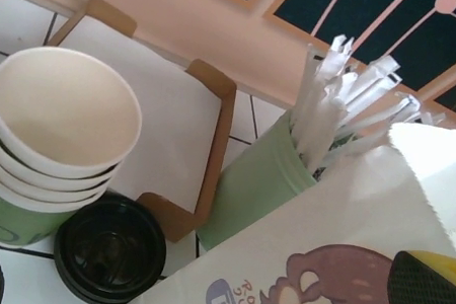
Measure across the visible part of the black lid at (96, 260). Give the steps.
Real size ≈ 9.0 cm
Endpoints: (64, 282), (155, 221)
Size in the image = √((155 - 64)² + (282 - 221)²) = 110 px
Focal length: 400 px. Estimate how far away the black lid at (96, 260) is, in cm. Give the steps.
Depth = focal length × real size / size in the image = 400 × 9.0 / 110 = 32.7 cm
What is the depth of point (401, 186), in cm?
14.6
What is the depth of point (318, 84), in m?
0.29
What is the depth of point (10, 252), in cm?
31.4
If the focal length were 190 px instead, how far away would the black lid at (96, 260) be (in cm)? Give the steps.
Depth = focal length × real size / size in the image = 190 × 9.0 / 110 = 15.5 cm
